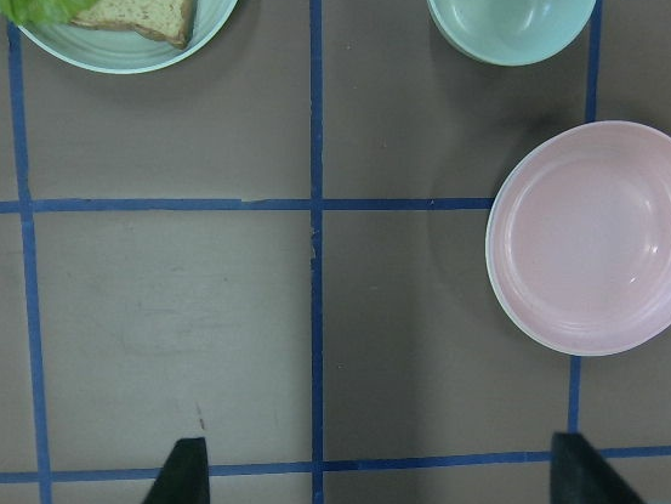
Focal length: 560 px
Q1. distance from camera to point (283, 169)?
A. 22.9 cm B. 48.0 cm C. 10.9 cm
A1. B.

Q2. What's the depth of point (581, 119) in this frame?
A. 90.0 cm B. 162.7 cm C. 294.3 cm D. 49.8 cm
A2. D.

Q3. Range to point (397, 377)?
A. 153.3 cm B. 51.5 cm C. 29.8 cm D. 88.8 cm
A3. B.

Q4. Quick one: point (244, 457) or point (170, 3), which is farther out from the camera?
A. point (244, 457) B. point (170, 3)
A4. A.

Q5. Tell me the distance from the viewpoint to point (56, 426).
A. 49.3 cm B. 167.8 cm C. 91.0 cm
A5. A.

